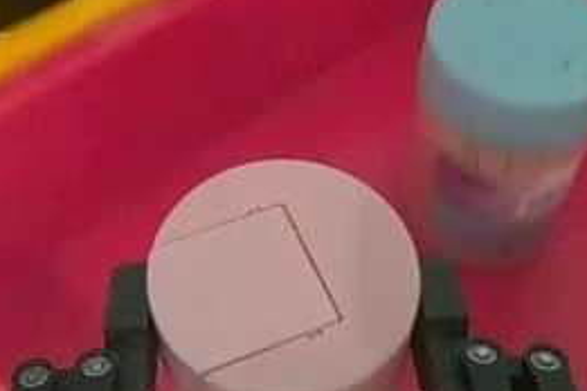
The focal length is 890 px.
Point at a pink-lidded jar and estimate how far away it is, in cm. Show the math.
Position in the image: (282, 282)
Opposite edges: (154, 317), (412, 317)
Size in the image = 412 - 154 = 258 px
Actual size ~ 4.3 cm
Distance = focal length * actual size / size in the image = 890 * 4.3 / 258 = 14.8 cm
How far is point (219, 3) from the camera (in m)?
0.264
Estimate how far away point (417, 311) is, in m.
0.152
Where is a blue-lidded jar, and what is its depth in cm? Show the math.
Position in the image: (522, 61)
Opposite edges: (421, 84), (586, 145)
Size in the image = sqrt((586 - 421)**2 + (145 - 84)**2) = 176 px
Actual size ~ 4.3 cm
Distance = focal length * actual size / size in the image = 890 * 4.3 / 176 = 21.7 cm
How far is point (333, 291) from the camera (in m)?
0.151
